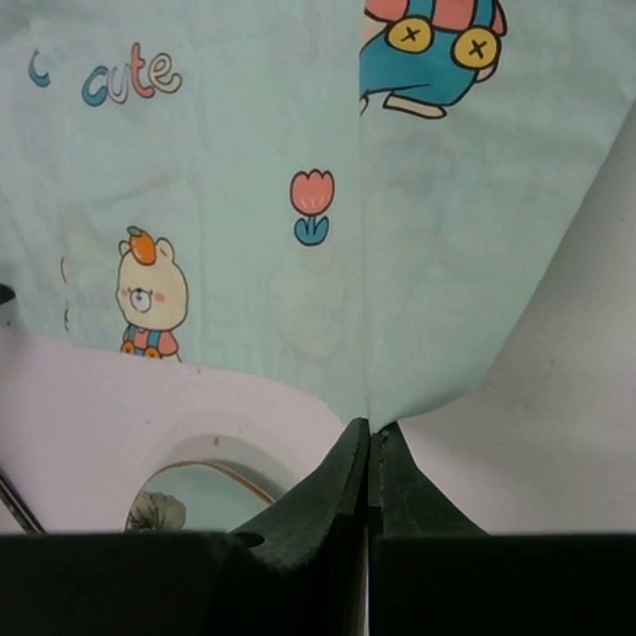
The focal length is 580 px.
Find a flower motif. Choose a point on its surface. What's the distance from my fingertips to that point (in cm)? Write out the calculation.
Where the fingertips would meet: pixel (375, 428), depth ≈ 14.9 cm
Flower motif: pixel (313, 188), depth ≈ 29.3 cm
Forward = object depth - fingertip depth = 29.3 - 14.9 = 14.4 cm
Right of the fingertips ≈ -3.7 cm
Down from the fingertips ≈ -10.3 cm
Total distance = √(forward² + right² + down²) = √(14.4² + (-3.7)² + (-10.3)²) = 18.1 cm
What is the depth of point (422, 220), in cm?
21.5
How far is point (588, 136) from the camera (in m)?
0.215
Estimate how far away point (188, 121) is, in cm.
32.8
